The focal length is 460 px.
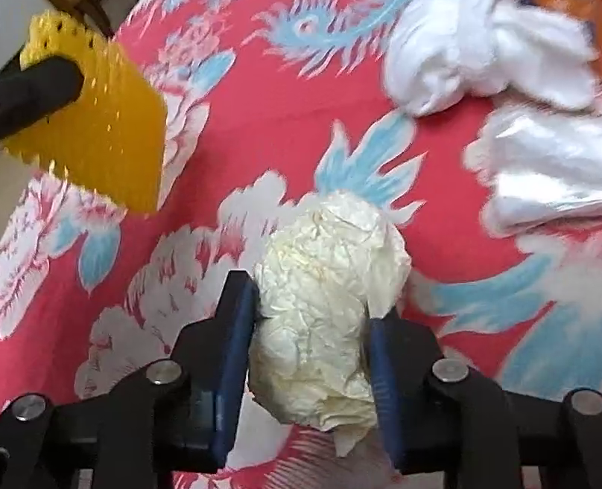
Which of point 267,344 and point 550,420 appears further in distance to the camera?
point 267,344

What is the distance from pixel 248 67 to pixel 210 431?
8.61 inches

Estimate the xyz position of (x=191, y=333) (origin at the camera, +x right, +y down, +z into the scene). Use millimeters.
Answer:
(-24, 20, 99)

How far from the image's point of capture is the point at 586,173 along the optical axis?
0.118m

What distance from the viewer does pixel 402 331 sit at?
0.328 feet

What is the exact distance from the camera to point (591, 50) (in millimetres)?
127

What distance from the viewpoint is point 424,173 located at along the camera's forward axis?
17.0 centimetres

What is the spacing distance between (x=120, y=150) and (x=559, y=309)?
0.167 metres

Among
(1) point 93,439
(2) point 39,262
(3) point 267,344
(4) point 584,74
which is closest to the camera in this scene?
(1) point 93,439

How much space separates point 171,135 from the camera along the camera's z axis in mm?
249

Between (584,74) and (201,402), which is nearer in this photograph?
(201,402)

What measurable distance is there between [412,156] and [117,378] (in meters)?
0.161

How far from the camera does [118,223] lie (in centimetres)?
23.6

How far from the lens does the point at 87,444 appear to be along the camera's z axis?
7.1 cm

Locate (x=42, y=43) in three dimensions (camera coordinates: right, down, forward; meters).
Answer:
(-0.095, -0.069, 0.136)

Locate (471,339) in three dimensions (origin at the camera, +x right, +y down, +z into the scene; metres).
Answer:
(0.054, 0.032, 0.138)

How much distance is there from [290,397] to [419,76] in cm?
11.9

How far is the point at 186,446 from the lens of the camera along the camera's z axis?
0.234ft

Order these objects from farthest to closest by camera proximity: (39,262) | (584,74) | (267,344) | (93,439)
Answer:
(39,262), (584,74), (267,344), (93,439)

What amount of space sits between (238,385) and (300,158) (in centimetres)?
13.0

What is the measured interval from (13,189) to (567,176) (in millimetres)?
1877

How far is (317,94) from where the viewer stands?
0.698 ft

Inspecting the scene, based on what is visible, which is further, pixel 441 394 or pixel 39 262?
pixel 39 262
